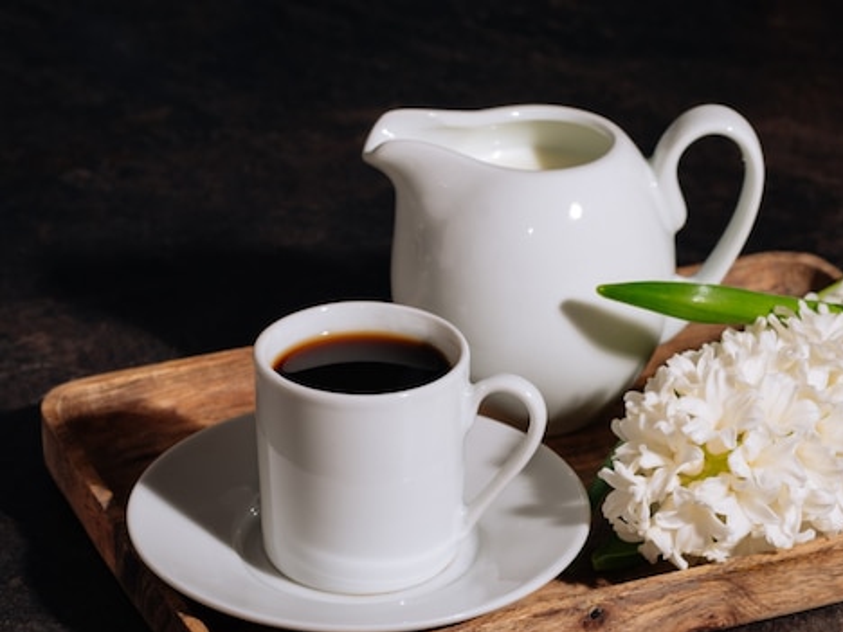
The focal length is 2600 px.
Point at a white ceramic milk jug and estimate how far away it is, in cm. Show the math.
Location: (548, 238)
Edge pixels: (364, 159), (725, 270)
Apparent size = sqrt((725 - 364)**2 + (270 - 159)**2) = 378 px
True size ~ 11.2 cm
Depth = focal length * true size / apparent size = 2600 * 11.2 / 378 = 77.0 cm
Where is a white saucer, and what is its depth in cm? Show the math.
Location: (249, 587)
Edge pixels: (130, 533), (584, 541)
Apparent size = sqrt((584 - 130)**2 + (541 - 533)**2) = 454 px
True size ~ 12.4 cm
Depth = focal length * true size / apparent size = 2600 * 12.4 / 454 = 71.0 cm
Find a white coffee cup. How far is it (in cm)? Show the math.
Location: (373, 452)
Edge pixels: (352, 593), (395, 305)
Apparent size = sqrt((395 - 352)**2 + (593 - 305)**2) = 291 px
True size ~ 7.7 cm
Depth = focal length * true size / apparent size = 2600 * 7.7 / 291 = 68.8 cm
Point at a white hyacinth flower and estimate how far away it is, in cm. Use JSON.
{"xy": [788, 429], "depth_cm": 70.4}
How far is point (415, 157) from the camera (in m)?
0.76
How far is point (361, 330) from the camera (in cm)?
71.1
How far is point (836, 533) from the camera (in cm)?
72.4
